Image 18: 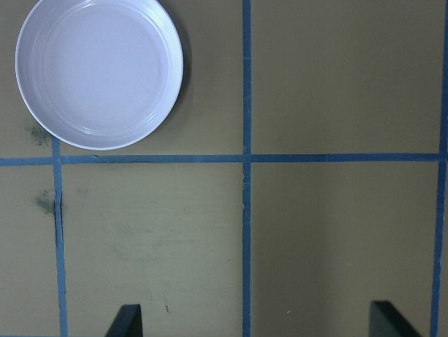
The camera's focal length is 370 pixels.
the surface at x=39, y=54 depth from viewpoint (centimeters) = 45.1
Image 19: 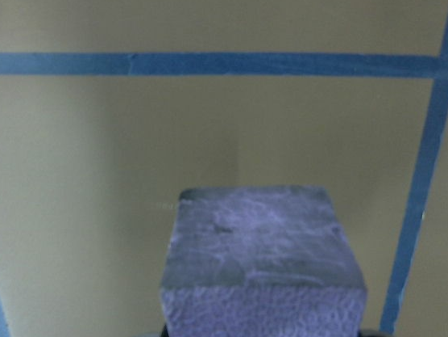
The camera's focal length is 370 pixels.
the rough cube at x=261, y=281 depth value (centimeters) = 10.0
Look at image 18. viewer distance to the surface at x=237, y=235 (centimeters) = 47.0
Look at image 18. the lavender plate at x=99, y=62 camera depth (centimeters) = 45.8
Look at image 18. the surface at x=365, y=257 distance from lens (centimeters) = 46.6
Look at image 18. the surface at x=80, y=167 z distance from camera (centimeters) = 47.1
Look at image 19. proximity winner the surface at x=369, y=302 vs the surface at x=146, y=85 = surface at x=146, y=85
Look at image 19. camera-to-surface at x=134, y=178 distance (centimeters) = 19.2
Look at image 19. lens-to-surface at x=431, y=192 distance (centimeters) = 19.0
